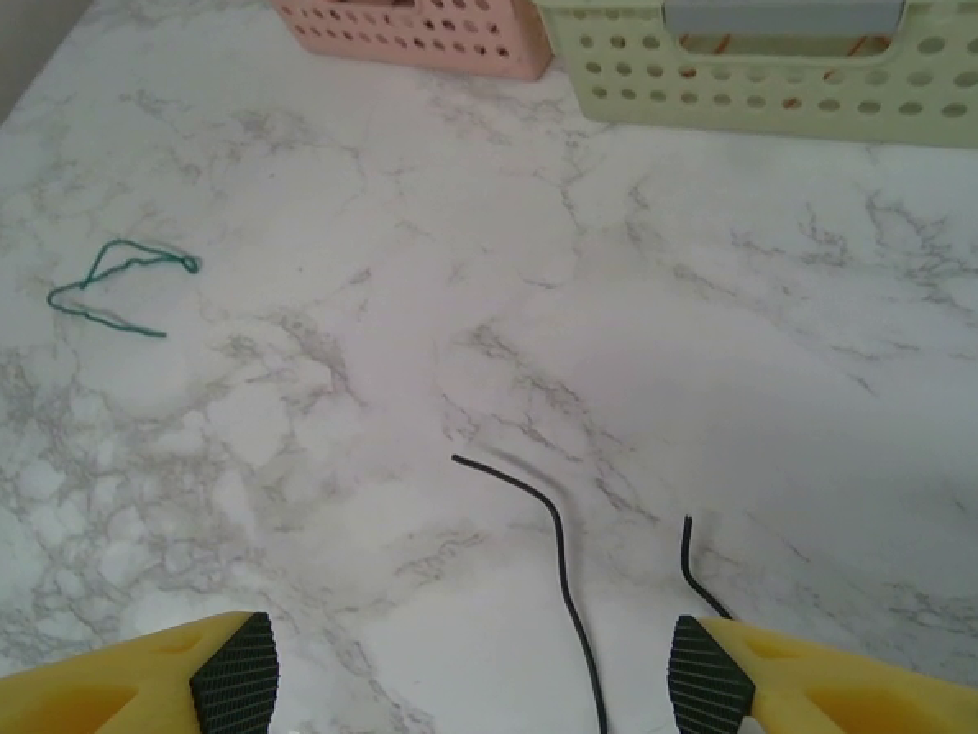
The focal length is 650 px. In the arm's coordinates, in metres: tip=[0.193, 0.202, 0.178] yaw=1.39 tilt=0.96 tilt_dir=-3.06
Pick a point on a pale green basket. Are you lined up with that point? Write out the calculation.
Pale green basket: pixel (923, 89)
Where the gripper would land, going straight down: (630, 686)
Offset right in the picture ≈ 0.137 m
Offset up in the picture ≈ 0.205 m
Picture right, in the arm's axes = (cos(yaw), sin(yaw)) = (cos(1.39), sin(1.39)) = (0.180, 0.984)
Picture up, in the arm's axes = (-sin(yaw), cos(yaw)) = (-0.984, 0.180)
Move = offset right × picture right + offset up × picture up = 0.137 × (0.180, 0.984) + 0.205 × (-0.984, 0.180) = (-0.177, 0.172) m
Target = tip + move = (0.193, 0.202) + (-0.177, 0.172) = (0.016, 0.374) m
Length of the move = √((-0.177)² + 0.172²) = 0.247 m
Lined up (within 0.02 m)? 0.247 ≥ 0.02, so no
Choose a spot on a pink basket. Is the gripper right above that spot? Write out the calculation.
Pink basket: pixel (466, 35)
Where the gripper would land, going straight down: (630, 686)
Offset right in the picture ≈ -0.048 m
Offset up in the picture ≈ 0.326 m
Picture right, in the arm's axes = (cos(yaw), sin(yaw)) = (cos(1.39), sin(1.39)) = (0.180, 0.984)
Picture up, in the arm's axes = (-sin(yaw), cos(yaw)) = (-0.984, 0.180)
Move = offset right × picture right + offset up × picture up = -0.048 × (0.180, 0.984) + 0.326 × (-0.984, 0.180) = (-0.329, 0.011) m
Target = tip + move = (0.193, 0.202) + (-0.329, 0.011) = (-0.136, 0.213) m
Length of the move = √((-0.329)² + 0.011²) = 0.329 m
Lined up (within 0.02 m)? 0.329 ≥ 0.02, so no
